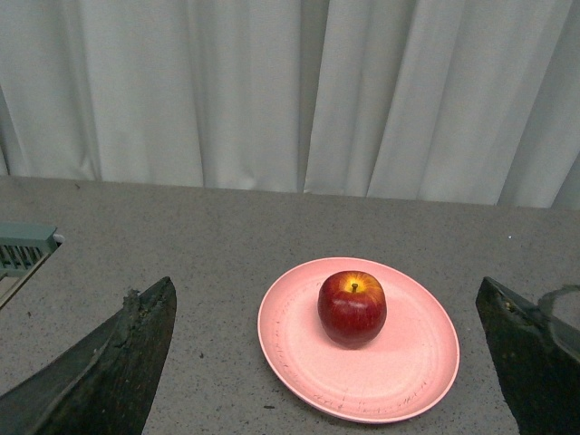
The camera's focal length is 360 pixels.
Hooking the plate located at x=387, y=381 and towing it leftward across the picture would take it which way, toward the centre or away from the centre?
toward the centre
Say someone nudges the plate located at x=387, y=381 straight toward the middle of the picture. Would it slide left or right?
left
